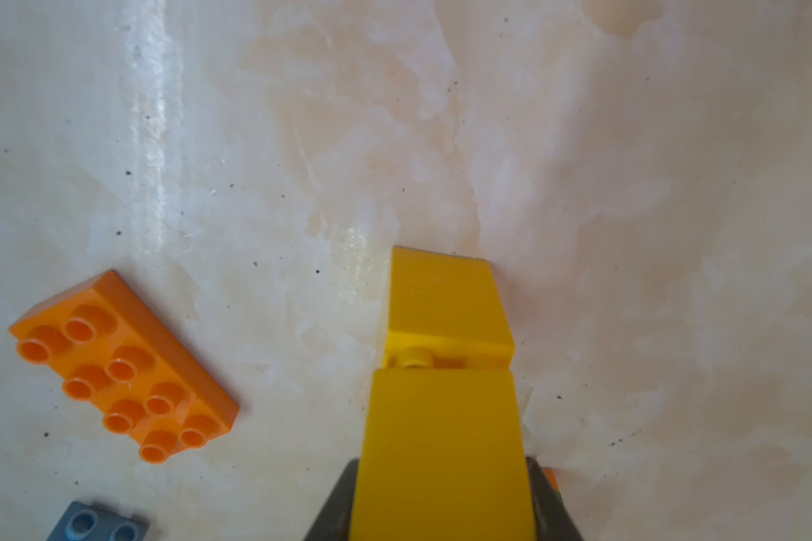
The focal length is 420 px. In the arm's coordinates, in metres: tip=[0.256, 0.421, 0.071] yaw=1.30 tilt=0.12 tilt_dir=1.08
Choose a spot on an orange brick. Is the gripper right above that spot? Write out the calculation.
Orange brick: pixel (94, 333)
Going straight down, the gripper lands at: (418, 319)
Gap right in the image ≈ -0.094 m
Gap up in the image ≈ 0.011 m, after correcting for the viewing angle (in raw pixels, the point is below the landing spot)
Image right, in the arm's axes = (cos(yaw), sin(yaw)) = (cos(1.30), sin(1.30)) = (0.267, 0.964)
Image up, in the arm's axes = (-sin(yaw), cos(yaw)) = (-0.964, 0.267)
Move = gap right × image right + gap up × image up = -0.094 × (0.267, 0.964) + 0.011 × (-0.964, 0.267) = (-0.036, -0.088) m
Target = tip + move = (0.256, 0.421) + (-0.036, -0.088) = (0.220, 0.333) m
Length of the move = √((-0.036)² + (-0.088)²) = 0.095 m
Lined up (within 0.02 m)? 0.095 ≥ 0.02, so no
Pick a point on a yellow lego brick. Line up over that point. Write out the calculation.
Yellow lego brick: pixel (443, 535)
Going straight down, the gripper lands at: (418, 319)
Gap right in the image ≈ -0.002 m
Gap up in the image ≈ 0.019 m, after correcting for the viewing angle (in raw pixels, the point is below the landing spot)
Image right, in the arm's axes = (cos(yaw), sin(yaw)) = (cos(1.30), sin(1.30)) = (0.267, 0.964)
Image up, in the arm's axes = (-sin(yaw), cos(yaw)) = (-0.964, 0.267)
Move = gap right × image right + gap up × image up = -0.002 × (0.267, 0.964) + 0.019 × (-0.964, 0.267) = (-0.019, 0.003) m
Target = tip + move = (0.256, 0.421) + (-0.019, 0.003) = (0.237, 0.424) m
Length of the move = √((-0.019)² + 0.003²) = 0.019 m
Lined up to begin with (within 0.02 m)? 0.019 < 0.02, so yes
